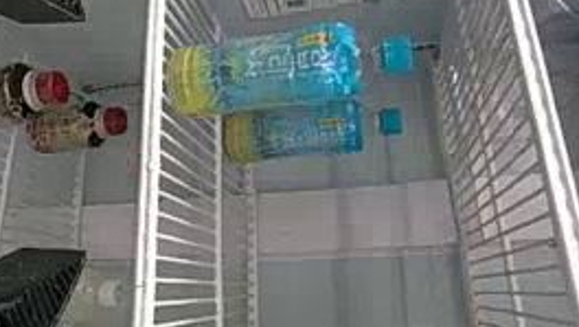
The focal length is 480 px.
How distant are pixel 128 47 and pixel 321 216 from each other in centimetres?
35.5

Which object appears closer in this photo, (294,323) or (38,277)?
(38,277)

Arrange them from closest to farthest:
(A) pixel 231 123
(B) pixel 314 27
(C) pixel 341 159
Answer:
(B) pixel 314 27 < (A) pixel 231 123 < (C) pixel 341 159

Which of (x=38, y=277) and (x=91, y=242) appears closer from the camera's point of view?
(x=38, y=277)

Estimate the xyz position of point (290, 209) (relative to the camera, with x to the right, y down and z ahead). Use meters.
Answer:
(0.000, 0.064, 0.676)

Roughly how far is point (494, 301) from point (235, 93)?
40.1cm

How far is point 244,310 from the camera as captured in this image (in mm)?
642

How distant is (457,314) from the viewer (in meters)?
0.62

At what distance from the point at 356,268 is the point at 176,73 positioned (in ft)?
1.25

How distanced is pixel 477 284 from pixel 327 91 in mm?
351

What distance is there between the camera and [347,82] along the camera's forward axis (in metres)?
0.39

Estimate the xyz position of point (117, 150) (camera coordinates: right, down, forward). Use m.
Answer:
(-0.283, -0.021, 0.761)

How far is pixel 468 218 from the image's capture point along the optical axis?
0.59m

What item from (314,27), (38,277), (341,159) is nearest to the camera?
(38,277)

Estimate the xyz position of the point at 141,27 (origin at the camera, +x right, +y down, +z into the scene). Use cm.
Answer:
(-19.1, -17.5, 59.1)

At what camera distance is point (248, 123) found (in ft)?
1.83

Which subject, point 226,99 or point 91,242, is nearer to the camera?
point 226,99

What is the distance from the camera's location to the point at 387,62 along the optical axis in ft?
1.28

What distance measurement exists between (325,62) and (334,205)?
0.32 m

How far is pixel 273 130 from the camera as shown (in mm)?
552

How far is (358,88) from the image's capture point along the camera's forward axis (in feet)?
1.30

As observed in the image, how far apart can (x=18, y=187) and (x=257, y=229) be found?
1.269 feet

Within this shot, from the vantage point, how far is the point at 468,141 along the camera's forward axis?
21.62 inches
